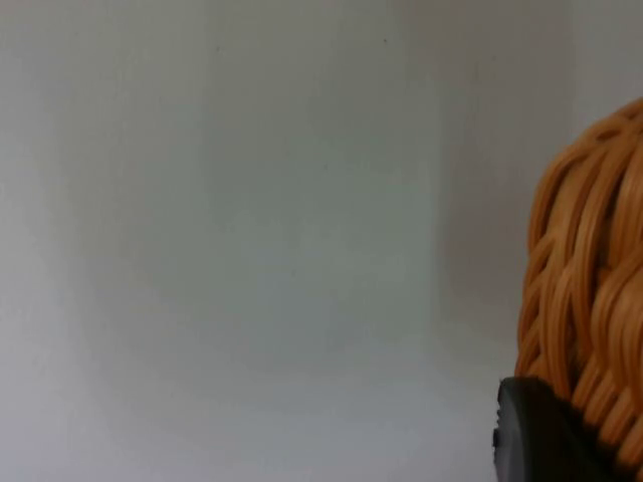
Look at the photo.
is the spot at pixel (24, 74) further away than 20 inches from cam no
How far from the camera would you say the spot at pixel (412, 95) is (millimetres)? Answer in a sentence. From where the picture was taken, the spot at pixel (412, 95) is about 227 millimetres away.
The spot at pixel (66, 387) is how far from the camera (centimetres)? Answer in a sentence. In this image, the depth of the spot at pixel (66, 387) is roughly 20.8 centimetres.
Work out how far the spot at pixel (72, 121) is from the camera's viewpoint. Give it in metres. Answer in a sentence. The spot at pixel (72, 121) is at a depth of 0.184 metres.
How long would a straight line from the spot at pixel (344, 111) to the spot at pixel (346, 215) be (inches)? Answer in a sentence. The actual distance between the spot at pixel (344, 111) and the spot at pixel (346, 215) is close to 1.5 inches.
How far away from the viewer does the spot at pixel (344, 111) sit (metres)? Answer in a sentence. Along the camera's viewing axis, the spot at pixel (344, 111) is 0.218 metres out.
